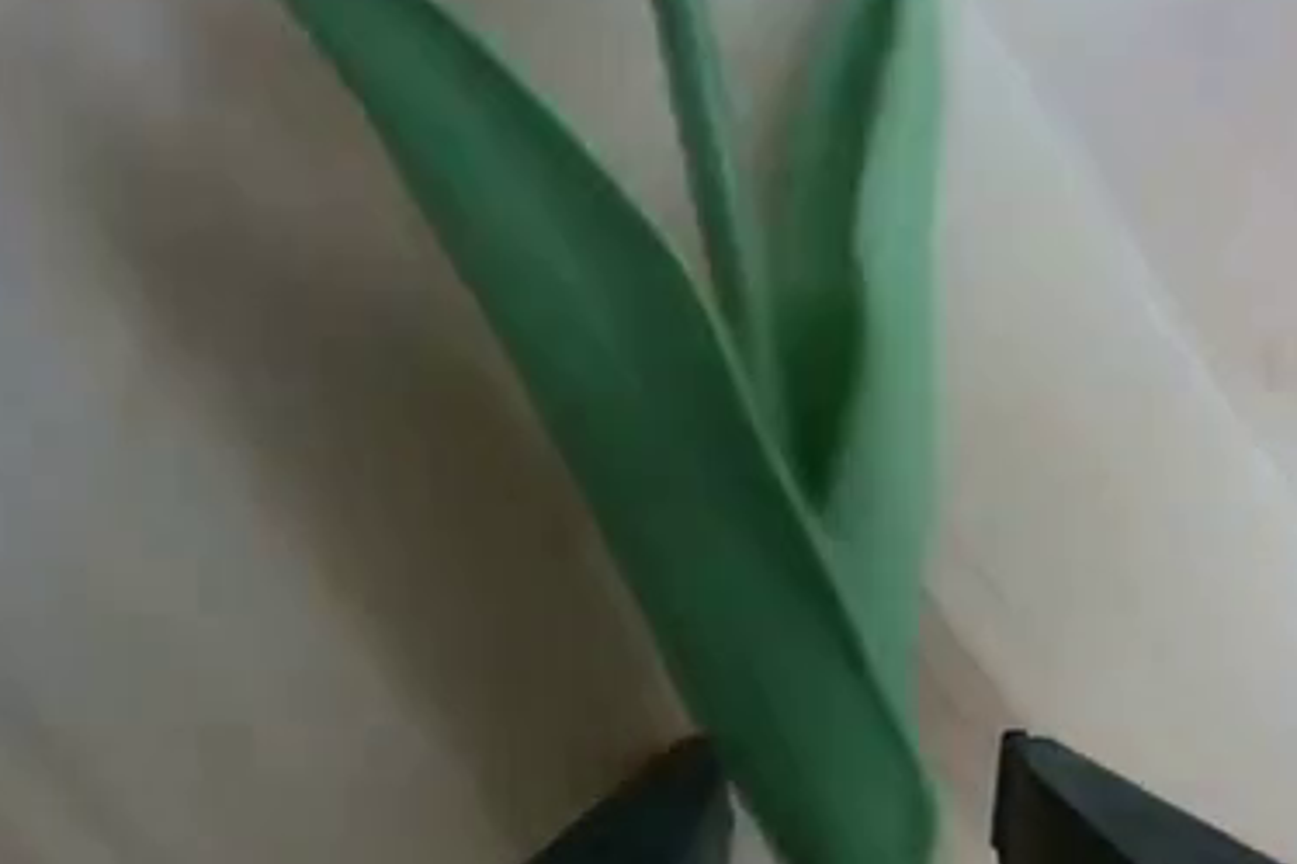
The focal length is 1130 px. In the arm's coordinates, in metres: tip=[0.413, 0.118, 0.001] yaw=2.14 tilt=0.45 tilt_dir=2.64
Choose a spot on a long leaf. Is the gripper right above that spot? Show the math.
Long leaf: pixel (823, 730)
Where the gripper would land: (840, 762)
Offset right in the image ≈ -0.001 m
Offset up in the image ≈ 0.003 m
Image right, in the arm's axes = (cos(yaw), sin(yaw)) = (cos(2.14), sin(2.14)) = (-0.539, 0.842)
Image up, in the arm's axes = (-sin(yaw), cos(yaw)) = (-0.842, -0.539)
Move = offset right * image right + offset up * image up = -0.001 * (-0.539, 0.842) + 0.003 * (-0.842, -0.539) = (-0.002, -0.002) m
Target = tip + move = (0.413, 0.118) + (-0.002, -0.002) = (0.411, 0.116) m
Distance to move = sqrt((-0.002)^2 + (-0.002)^2) = 0.003 m
Lined up (within 0.02 m)? 0.003 < 0.02, so yes
